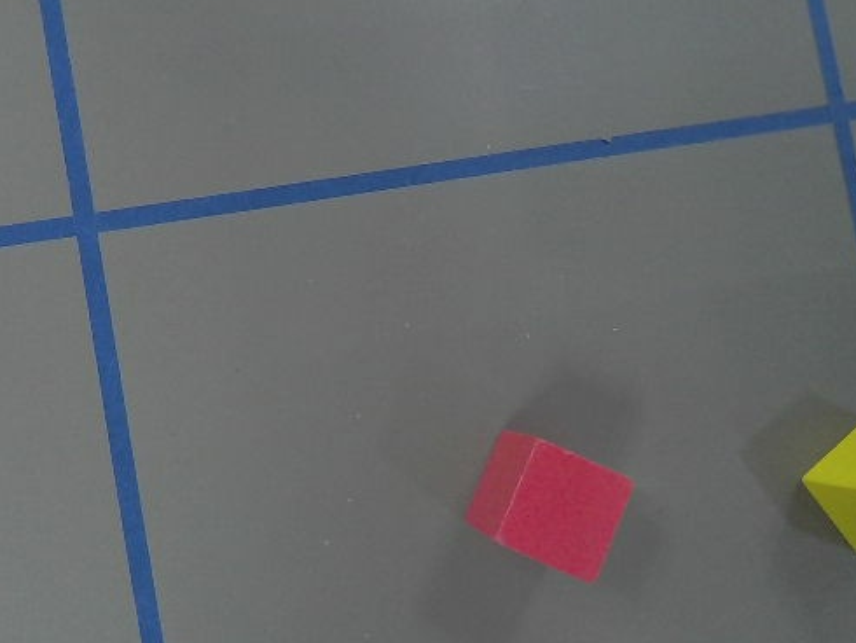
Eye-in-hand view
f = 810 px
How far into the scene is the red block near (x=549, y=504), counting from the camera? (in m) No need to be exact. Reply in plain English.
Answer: The red block near (x=549, y=504) has a depth from the camera of 0.36 m.
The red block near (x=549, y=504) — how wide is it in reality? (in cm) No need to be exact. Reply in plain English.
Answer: To fit around the red block near (x=549, y=504), the fingers should spread 6 cm.
